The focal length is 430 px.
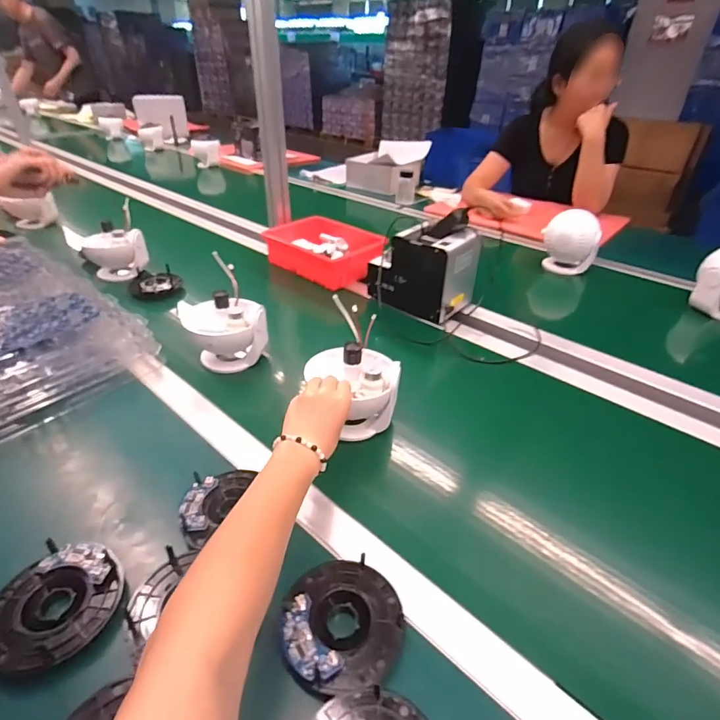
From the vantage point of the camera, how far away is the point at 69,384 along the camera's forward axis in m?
0.591

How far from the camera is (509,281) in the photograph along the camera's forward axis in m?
1.624

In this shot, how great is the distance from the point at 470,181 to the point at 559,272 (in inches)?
24.63

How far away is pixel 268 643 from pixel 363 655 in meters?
0.100

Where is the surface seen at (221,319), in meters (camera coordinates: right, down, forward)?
(-0.211, -0.062, 0.658)

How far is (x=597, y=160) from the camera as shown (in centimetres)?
128.1

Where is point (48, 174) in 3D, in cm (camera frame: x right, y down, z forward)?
(-59.6, -35.5, 82.6)

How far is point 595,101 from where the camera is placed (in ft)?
4.234

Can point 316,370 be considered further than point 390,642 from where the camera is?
Yes

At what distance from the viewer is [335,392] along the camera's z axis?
1.482ft

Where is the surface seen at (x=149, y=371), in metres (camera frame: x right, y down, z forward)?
(-0.322, 0.018, 0.660)

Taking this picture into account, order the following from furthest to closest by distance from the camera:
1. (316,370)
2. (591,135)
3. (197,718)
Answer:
(591,135), (316,370), (197,718)

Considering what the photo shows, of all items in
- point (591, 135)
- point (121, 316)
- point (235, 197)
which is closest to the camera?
point (121, 316)

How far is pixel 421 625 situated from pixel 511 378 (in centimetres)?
67.6

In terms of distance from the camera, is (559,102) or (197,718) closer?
(197,718)

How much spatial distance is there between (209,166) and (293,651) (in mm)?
2003

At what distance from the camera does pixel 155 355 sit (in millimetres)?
678

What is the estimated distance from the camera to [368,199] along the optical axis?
5.220 ft

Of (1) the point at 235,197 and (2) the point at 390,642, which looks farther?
(1) the point at 235,197

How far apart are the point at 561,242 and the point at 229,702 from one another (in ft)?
3.379

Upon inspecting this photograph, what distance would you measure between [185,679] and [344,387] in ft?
0.972

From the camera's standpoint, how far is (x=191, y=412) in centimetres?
59.6

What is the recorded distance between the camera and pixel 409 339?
90.4 cm
